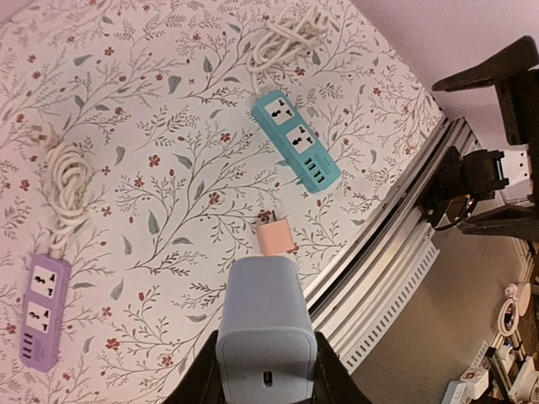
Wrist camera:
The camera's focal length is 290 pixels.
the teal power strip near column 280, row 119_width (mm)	56
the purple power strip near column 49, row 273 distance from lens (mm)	275
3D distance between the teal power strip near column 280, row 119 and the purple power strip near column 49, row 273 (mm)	370
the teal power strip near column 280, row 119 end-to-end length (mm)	156
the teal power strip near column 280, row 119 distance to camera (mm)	395
